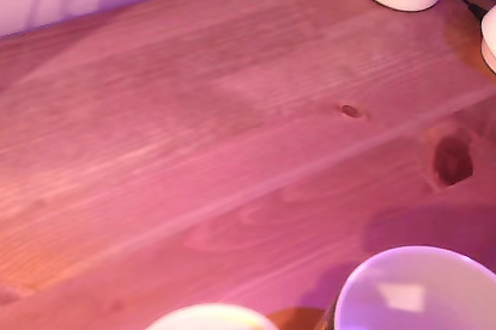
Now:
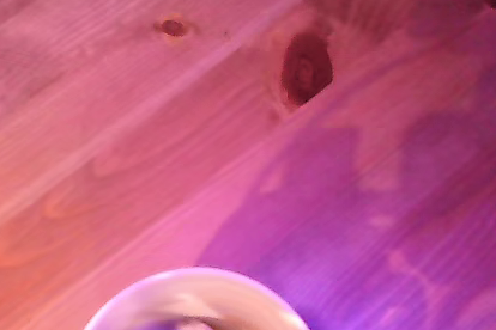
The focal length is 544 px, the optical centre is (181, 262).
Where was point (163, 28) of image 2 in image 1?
[342, 109]
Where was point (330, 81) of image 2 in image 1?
[471, 174]
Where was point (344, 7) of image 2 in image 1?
[480, 126]
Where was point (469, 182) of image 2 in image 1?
out of view
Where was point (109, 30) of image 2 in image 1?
[300, 101]
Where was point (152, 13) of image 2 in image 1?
[334, 98]
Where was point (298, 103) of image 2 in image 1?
[446, 183]
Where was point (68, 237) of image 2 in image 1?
[259, 240]
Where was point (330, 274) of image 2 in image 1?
hidden
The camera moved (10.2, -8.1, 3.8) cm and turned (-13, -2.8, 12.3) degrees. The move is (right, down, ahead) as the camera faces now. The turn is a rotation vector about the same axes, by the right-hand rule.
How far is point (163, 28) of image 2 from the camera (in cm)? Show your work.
Match in image 1: (342, 109)
Lens distortion: small
With the camera's turn undone = (342, 109) rotated by (13, 2.8, -12.3) degrees = (335, -78)
Shift in x = 335 - 163 = 172 px
Pixels from centre = 335 - 181 = 154 px
Depth = (focal length * move right - pixels from centre * move ahead) / shift = (544 * 10.2 - 154 * 3.8) / 172 = (5548.8 - 585.2) / 172 = 4963.6 / 172 = 28.9 cm
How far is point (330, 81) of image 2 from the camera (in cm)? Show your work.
Match in image 1: (471, 174)
Lens distortion: small
With the camera's turn undone = (471, 174) rotated by (13, 2.8, -12.3) degrees = (489, -35)
Shift in x = 489 - 330 = 159 px
Pixels from centre = 489 - 181 = 308 px
Depth = (focal length * move right - pixels from centre * move ahead) / shift = (544 * 10.2 - 308 * 3.8) / 159 = (5548.8 - 1170.4) / 159 = 4378.4 / 159 = 27.5 cm
